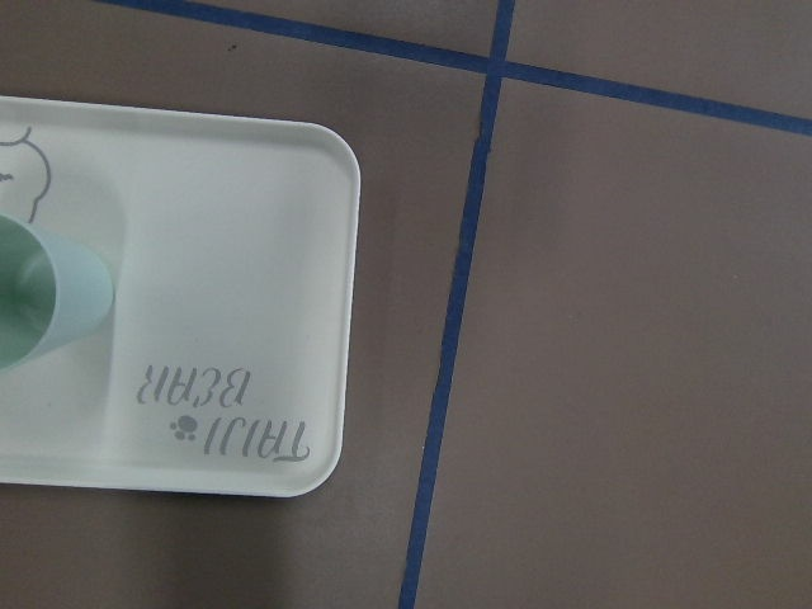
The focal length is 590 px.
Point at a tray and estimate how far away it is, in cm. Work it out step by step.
Pixel: (221, 218)
Endpoints: (160, 490), (181, 113)
Size in pixels = sqrt((181 - 160)^2 + (490 - 113)^2) = 378 px
True size ≈ 22.5 cm
Depth = focal length * true size / size in pixels = 590 * 22.5 / 378 = 35.1 cm
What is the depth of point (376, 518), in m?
0.366
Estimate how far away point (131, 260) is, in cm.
34.9
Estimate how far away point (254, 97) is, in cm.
35.3
